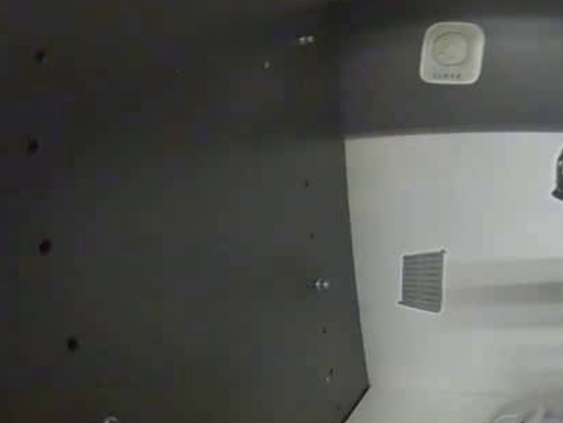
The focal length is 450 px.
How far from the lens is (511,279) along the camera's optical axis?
247 mm

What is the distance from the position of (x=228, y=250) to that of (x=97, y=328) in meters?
0.071

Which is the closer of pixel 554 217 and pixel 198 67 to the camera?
pixel 198 67

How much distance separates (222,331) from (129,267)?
56 millimetres

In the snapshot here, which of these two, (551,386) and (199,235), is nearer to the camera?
(199,235)

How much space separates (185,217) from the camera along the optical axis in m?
0.160

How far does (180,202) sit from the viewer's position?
157 millimetres

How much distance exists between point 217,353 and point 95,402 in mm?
63

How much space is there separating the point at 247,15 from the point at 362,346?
244 millimetres

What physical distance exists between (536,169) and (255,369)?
198 mm

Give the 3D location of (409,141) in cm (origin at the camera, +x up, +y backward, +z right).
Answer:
(4.9, -25.7, 7.4)

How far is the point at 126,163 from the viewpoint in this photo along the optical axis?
136mm

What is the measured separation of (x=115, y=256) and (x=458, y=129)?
0.203 metres

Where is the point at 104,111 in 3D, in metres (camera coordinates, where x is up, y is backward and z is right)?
(0.036, -0.126, -0.057)

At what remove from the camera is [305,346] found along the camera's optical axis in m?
0.227

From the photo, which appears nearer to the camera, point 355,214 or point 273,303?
point 273,303

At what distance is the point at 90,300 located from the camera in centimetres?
12.0

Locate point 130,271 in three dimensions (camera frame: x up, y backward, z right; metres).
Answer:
(-0.019, -0.136, -0.050)

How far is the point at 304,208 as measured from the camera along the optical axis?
233 millimetres

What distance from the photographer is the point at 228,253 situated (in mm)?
179

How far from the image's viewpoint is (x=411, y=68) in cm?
24.9
